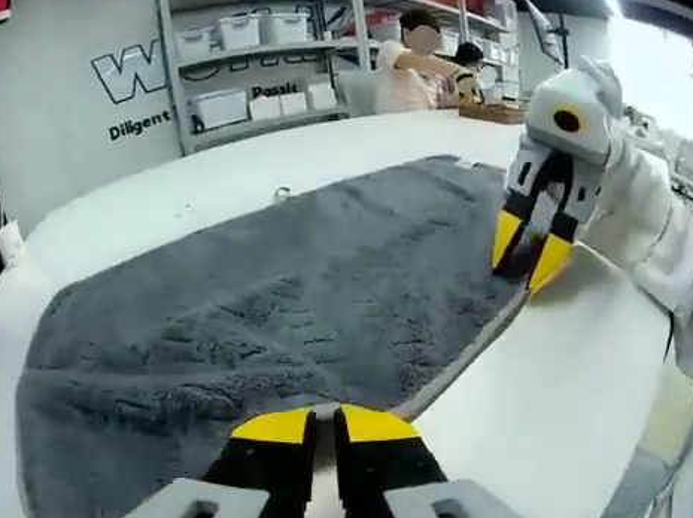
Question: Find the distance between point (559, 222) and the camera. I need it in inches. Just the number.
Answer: 8

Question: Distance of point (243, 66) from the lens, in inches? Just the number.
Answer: 91

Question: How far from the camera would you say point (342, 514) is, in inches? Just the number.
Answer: 4

